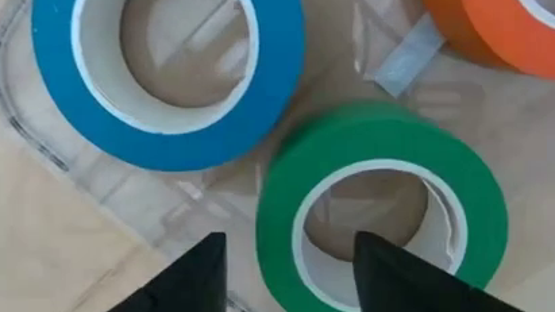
The spot at pixel column 305, row 27 closer than the spot at pixel column 145, row 127? Yes or no?
no

checking depth order, the spot at pixel column 145, row 250 or the spot at pixel column 8, row 2 nearer the camera?
the spot at pixel column 8, row 2

Say how much deeper the spot at pixel column 54, row 203 sits than the spot at pixel column 276, row 23. Roughly is fine.
about 4 cm

does the camera sit more than 30 cm from the spot at pixel column 154, row 211
Yes or no?
no

The spot at pixel column 276, row 23 and the spot at pixel column 145, row 250: distance? Roughly is fine.
about 9 cm

Kindly provide the distance between the spot at pixel column 8, row 2 and the spot at pixel column 54, row 203. Roughly is fine.
about 6 cm

